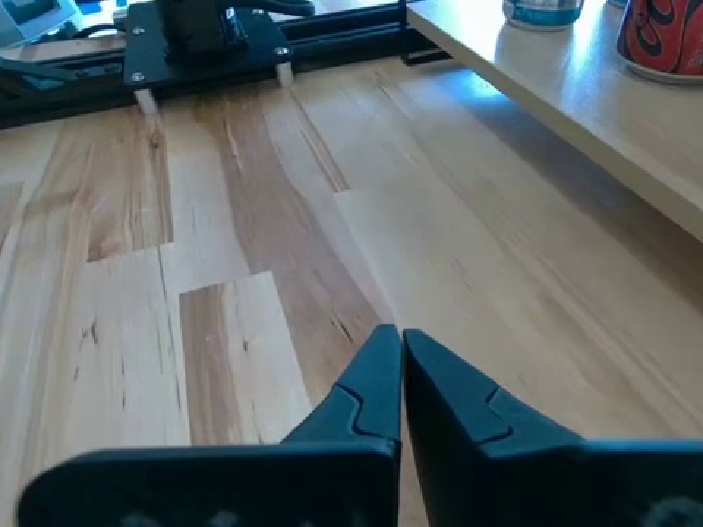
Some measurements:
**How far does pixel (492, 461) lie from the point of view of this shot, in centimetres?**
5.2 centimetres

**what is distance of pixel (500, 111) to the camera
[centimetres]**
32.8 centimetres

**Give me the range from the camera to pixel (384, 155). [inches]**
11.7 inches

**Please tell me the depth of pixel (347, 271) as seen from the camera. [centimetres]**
22.6 centimetres

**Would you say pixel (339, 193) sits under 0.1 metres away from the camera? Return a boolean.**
false

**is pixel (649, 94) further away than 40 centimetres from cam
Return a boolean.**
false

